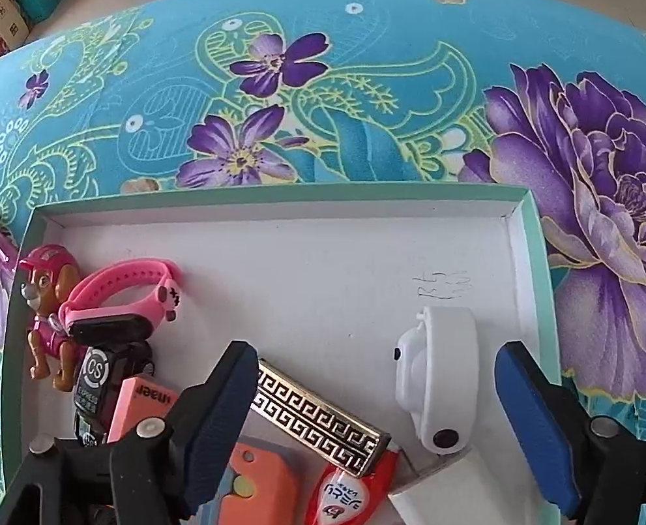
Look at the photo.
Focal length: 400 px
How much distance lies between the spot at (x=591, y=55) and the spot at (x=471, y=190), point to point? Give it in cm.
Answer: ~18.1 cm.
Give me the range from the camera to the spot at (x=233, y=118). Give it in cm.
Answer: ~23.7 cm.
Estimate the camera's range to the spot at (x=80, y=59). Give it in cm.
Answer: ~27.8 cm.
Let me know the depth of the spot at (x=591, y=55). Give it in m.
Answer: ~0.219 m.
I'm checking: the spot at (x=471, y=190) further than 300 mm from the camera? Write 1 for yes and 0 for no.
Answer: 0
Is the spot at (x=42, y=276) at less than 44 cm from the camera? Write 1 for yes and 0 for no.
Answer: 1
